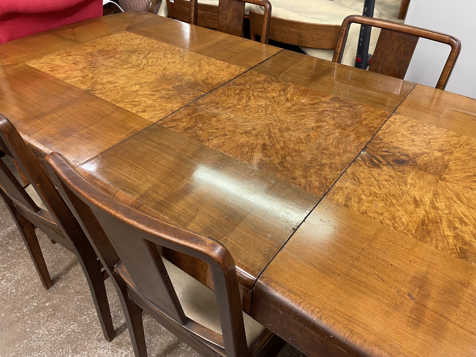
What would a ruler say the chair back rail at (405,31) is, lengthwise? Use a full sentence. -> The estimate for the length of the chair back rail at (405,31) is 0.4 m.
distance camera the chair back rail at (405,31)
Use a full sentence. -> Relative to the camera, the chair back rail at (405,31) sits at a depth of 1.7 m.
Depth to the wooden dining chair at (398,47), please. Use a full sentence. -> The wooden dining chair at (398,47) is at a depth of 1.8 m.
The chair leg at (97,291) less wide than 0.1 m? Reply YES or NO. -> YES
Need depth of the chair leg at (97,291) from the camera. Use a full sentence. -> Along the camera's viewing axis, the chair leg at (97,291) is 1.7 m out.
